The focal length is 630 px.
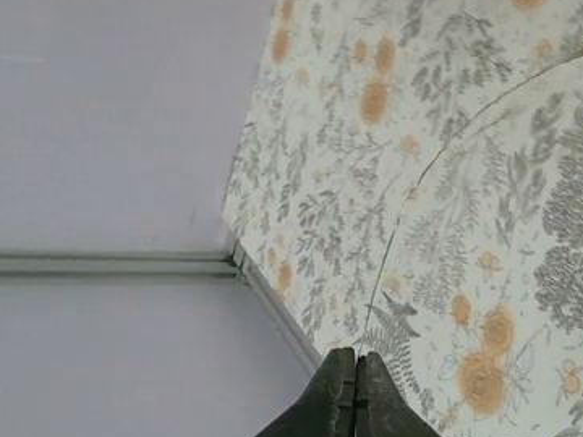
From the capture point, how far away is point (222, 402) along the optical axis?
25.55 inches

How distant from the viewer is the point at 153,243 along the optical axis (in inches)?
32.69

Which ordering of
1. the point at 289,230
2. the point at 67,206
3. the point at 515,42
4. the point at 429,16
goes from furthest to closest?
the point at 67,206
the point at 289,230
the point at 429,16
the point at 515,42

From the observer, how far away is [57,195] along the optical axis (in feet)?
2.446

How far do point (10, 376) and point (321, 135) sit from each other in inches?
14.75

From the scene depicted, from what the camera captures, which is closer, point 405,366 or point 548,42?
point 548,42

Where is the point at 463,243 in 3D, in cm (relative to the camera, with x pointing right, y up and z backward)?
(12.8, -1.8, -45.8)

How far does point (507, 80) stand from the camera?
431 millimetres

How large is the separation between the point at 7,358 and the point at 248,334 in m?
0.260

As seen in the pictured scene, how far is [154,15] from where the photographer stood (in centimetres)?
70.0

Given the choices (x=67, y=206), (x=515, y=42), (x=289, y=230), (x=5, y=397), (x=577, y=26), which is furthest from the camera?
(x=67, y=206)

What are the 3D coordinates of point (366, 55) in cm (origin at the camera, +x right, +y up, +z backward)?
(6.9, 14.7, -58.1)

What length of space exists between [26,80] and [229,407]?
15.24 inches

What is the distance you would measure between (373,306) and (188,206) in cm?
35.5

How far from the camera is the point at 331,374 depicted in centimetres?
11.7

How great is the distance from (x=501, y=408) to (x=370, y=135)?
26.7cm

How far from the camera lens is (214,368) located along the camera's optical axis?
2.278ft

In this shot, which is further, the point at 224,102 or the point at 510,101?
the point at 224,102

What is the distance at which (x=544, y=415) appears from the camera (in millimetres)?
385

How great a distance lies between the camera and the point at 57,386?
61.4 cm

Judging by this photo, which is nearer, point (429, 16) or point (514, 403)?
point (514, 403)

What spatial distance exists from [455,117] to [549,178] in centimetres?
10.3

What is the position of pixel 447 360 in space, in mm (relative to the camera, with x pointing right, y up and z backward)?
(119, -108, -467)
